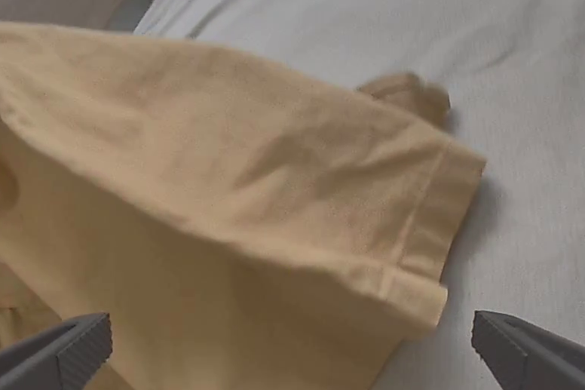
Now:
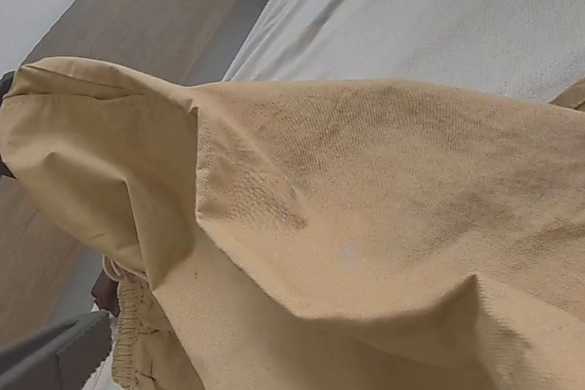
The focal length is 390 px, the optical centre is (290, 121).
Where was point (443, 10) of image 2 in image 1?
[292, 32]
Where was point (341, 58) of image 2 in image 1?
hidden
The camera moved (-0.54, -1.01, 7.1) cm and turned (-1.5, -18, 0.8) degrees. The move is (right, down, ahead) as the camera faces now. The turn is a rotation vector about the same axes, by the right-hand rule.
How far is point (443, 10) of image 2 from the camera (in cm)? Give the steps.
In image 1: (292, 32)
Lens distortion: too large to triangulate
Estimated depth: about 32.5 cm
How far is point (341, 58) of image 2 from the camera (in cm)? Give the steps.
In image 1: hidden, so can't triangulate
Estimated depth: about 46.5 cm
